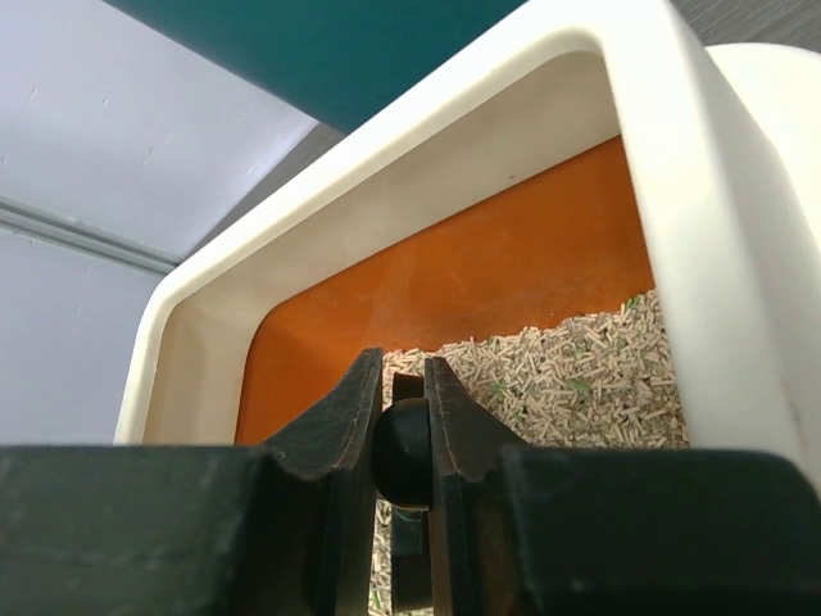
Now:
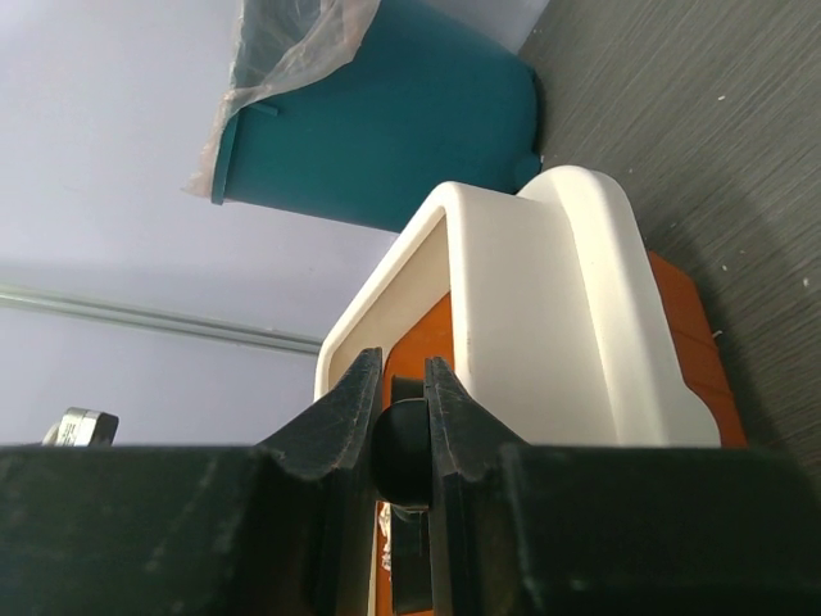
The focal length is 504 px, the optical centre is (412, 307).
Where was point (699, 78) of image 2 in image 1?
out of view
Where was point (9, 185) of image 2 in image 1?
out of view
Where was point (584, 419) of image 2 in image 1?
out of view
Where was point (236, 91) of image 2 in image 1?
out of view
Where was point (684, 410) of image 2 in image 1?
out of view
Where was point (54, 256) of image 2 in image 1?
out of view
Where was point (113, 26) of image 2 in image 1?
out of view
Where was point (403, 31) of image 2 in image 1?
out of view
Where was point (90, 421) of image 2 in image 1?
out of view
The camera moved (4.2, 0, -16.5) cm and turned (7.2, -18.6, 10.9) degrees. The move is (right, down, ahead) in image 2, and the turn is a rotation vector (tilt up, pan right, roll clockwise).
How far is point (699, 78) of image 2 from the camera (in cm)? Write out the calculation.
Same point in image 1: out of view, so can't triangulate
Depth ≈ 31.6 cm
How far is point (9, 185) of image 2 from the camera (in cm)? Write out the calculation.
Same point in image 1: out of view, so can't triangulate
Depth ≈ 68.4 cm
